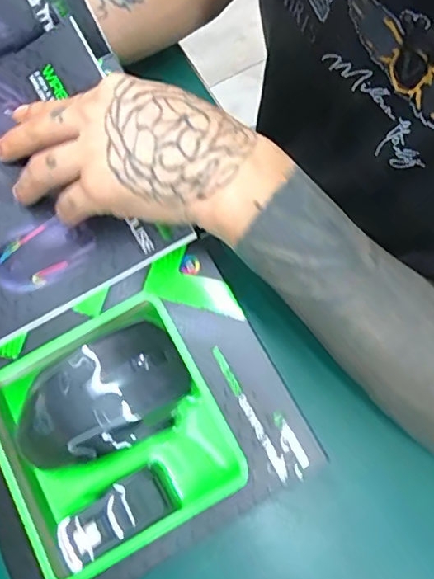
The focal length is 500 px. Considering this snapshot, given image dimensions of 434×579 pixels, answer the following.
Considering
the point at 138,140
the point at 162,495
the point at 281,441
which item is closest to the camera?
the point at 138,140

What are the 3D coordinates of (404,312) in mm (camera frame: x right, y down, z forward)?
(97, 12, 254)

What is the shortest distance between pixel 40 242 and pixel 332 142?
7.43 inches

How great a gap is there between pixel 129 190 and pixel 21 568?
21.5 cm

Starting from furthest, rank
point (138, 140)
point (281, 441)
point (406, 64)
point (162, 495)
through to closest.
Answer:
point (162, 495) > point (281, 441) > point (138, 140) > point (406, 64)

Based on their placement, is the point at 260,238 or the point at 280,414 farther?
the point at 280,414

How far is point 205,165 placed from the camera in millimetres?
252

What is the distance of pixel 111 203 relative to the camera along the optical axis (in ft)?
0.866

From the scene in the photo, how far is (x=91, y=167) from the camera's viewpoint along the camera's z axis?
26.0 centimetres

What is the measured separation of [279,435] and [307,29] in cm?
21.7

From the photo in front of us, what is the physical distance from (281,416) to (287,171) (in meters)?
0.138

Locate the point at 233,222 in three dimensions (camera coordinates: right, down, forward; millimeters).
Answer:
(9, -34, 251)

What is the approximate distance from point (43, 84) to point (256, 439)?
25.4cm

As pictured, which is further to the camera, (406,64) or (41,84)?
(41,84)

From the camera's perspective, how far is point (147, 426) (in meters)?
0.321

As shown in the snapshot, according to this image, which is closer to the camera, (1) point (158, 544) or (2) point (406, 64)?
(2) point (406, 64)

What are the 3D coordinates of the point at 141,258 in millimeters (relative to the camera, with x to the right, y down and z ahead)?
(-47, -20, 320)

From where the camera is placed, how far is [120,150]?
256mm

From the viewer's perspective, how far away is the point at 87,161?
0.262 metres

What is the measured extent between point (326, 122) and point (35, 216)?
188 millimetres

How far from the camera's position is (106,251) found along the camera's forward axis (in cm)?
32.0

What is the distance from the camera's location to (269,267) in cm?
26.1

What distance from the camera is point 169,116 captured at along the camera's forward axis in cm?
25.9
